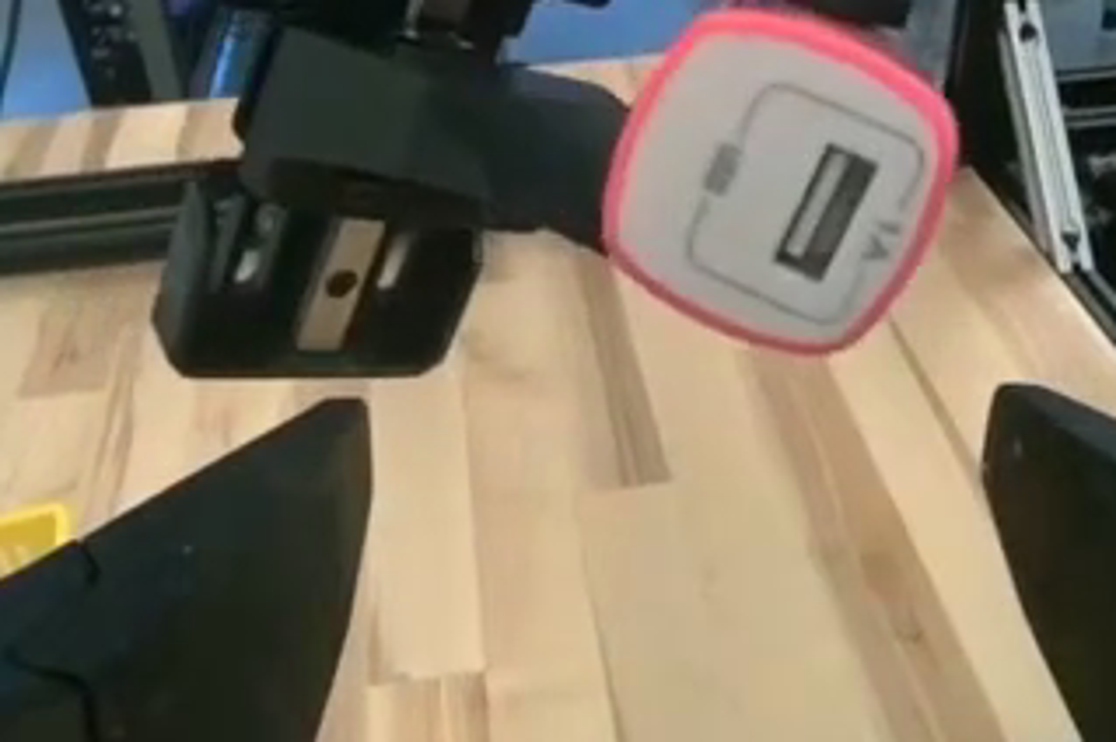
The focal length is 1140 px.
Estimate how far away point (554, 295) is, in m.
0.608
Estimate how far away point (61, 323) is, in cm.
60.6
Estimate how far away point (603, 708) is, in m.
0.409
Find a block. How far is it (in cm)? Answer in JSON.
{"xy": [781, 183], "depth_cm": 10.0}
